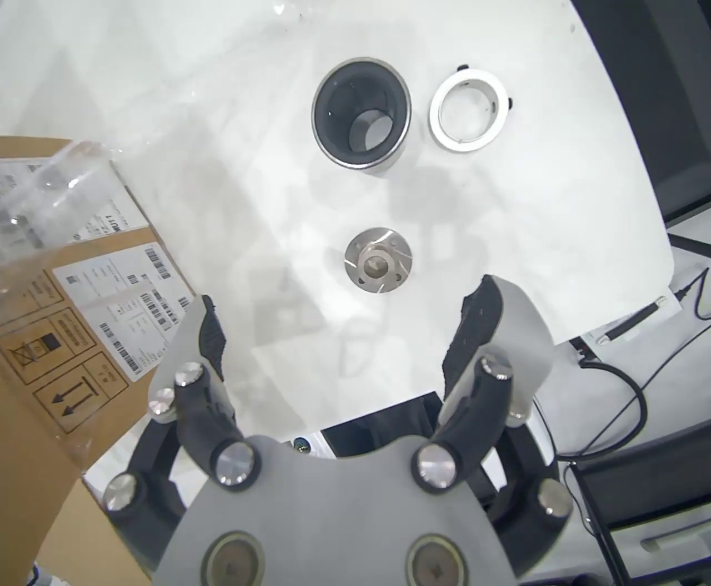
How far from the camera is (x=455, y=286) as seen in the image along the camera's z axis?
220mm

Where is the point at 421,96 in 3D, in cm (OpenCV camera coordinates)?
(5.5, -13.1, 17.9)

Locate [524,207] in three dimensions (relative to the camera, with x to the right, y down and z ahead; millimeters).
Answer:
(134, -56, 188)

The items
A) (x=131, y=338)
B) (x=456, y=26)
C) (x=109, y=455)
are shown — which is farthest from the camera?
(x=109, y=455)

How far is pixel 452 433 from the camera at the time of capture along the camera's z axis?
0.204 ft

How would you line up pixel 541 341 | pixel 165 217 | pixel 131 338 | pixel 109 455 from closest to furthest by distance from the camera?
pixel 541 341 < pixel 131 338 < pixel 165 217 < pixel 109 455

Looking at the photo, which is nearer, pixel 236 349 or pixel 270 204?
pixel 270 204

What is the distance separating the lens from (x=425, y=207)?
0.20 metres

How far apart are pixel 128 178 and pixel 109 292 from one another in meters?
0.12

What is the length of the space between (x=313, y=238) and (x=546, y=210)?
0.18m

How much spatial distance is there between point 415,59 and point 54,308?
0.986 ft

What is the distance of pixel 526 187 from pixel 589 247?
0.225 ft

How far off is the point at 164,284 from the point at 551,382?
1071 mm

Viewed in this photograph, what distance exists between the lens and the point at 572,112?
0.16 meters

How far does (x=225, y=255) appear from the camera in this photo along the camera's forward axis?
0.26 meters

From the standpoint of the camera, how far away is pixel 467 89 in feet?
0.56

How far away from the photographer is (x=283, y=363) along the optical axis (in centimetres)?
29.1

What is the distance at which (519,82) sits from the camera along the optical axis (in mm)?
163

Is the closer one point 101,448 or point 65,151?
point 101,448

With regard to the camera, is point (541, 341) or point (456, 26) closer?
point (541, 341)

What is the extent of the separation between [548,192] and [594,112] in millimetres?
58

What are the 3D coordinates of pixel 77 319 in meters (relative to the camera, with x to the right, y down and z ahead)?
(-0.190, 0.026, 0.180)

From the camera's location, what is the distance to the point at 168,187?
0.25 meters
